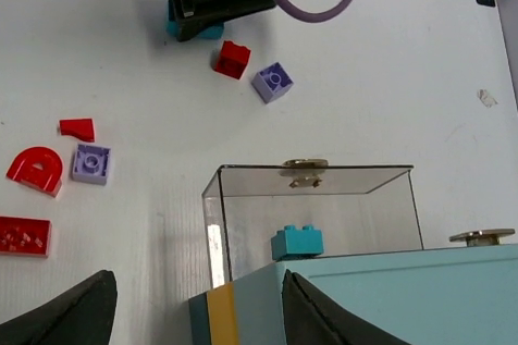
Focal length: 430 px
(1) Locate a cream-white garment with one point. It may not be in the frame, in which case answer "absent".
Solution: absent
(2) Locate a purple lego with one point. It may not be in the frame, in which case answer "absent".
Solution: 91,163
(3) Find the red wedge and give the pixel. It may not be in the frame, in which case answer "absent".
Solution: 77,130
